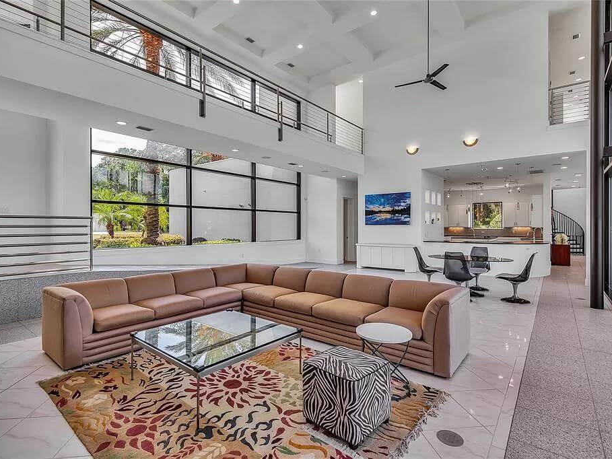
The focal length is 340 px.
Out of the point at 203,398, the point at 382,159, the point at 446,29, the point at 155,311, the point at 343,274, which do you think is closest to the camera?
the point at 203,398

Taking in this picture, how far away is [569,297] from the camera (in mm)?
6262

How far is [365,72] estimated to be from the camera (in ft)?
34.1

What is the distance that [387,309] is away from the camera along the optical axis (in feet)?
11.9

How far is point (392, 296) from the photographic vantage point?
383cm

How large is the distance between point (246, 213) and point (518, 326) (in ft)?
23.9

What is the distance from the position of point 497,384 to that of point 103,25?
834 centimetres

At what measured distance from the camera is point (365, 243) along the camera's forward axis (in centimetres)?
1022

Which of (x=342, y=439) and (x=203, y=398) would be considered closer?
(x=342, y=439)

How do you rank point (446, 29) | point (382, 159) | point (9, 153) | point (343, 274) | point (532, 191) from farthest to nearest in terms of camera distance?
point (532, 191) → point (382, 159) → point (446, 29) → point (9, 153) → point (343, 274)

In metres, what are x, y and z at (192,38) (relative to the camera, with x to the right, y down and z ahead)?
(-2.81, -4.76, 8.32)

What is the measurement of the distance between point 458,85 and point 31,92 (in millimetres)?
8941

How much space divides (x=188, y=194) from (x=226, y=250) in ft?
5.90

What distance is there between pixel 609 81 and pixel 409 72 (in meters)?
5.13

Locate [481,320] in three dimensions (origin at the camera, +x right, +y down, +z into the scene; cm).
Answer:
(251, 129, 482)

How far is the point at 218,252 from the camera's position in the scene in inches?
351

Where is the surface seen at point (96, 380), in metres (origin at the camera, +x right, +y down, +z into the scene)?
(-1.82, 1.31, 2.91)

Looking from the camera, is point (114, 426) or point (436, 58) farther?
point (436, 58)

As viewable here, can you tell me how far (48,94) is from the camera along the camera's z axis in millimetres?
4059

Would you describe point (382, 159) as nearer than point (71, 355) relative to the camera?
No

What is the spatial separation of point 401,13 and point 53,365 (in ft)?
31.6

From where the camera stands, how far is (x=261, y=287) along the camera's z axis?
494 cm

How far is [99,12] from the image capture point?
629cm
